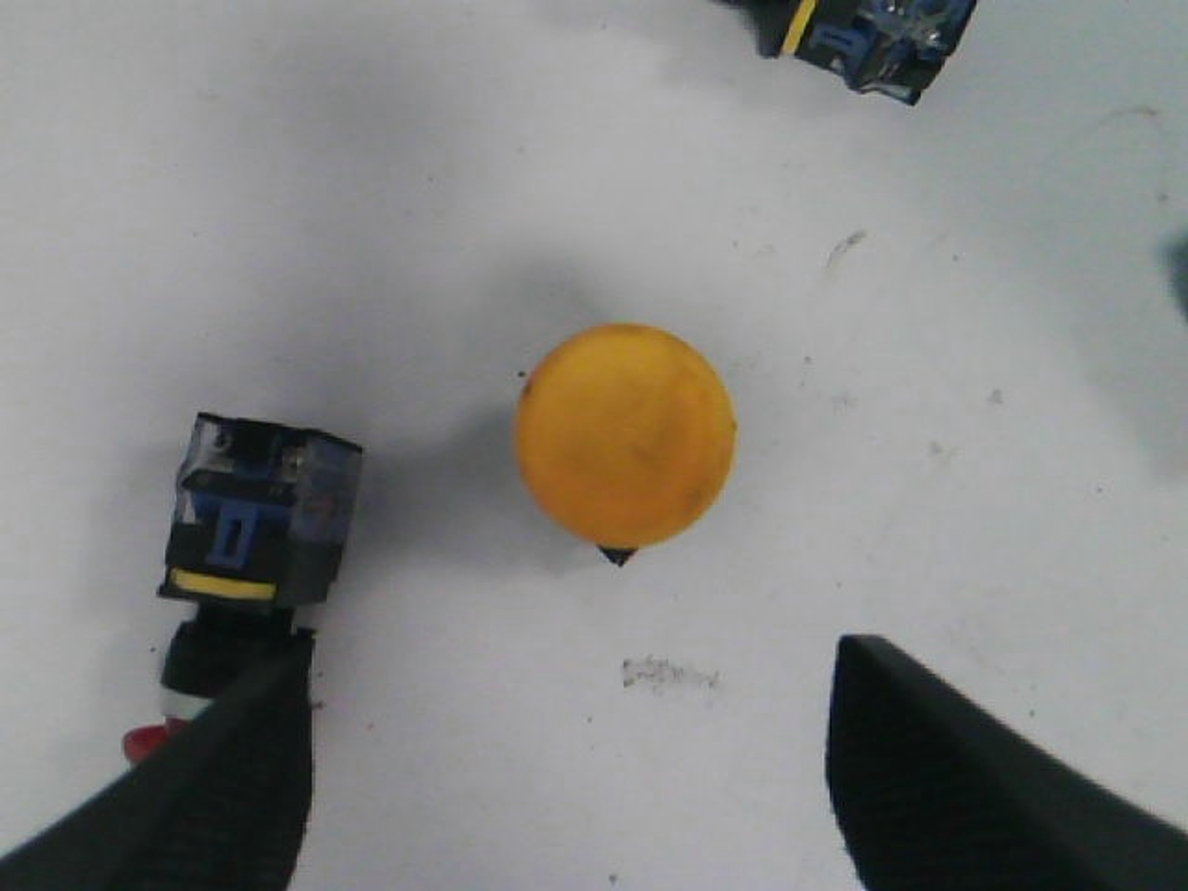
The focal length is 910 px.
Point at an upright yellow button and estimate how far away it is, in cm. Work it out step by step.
Pixel: (626, 433)
Endpoints: (546, 355), (703, 513)
Apparent size = sqrt((703 - 546)^2 + (513 - 355)^2) = 223 px
Actual size: about 3.8 cm
Distance = focal length * actual size / apparent size = 910 * 3.8 / 223 = 15.5 cm
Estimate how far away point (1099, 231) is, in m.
0.240
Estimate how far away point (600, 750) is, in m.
0.228
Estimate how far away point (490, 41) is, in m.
0.255
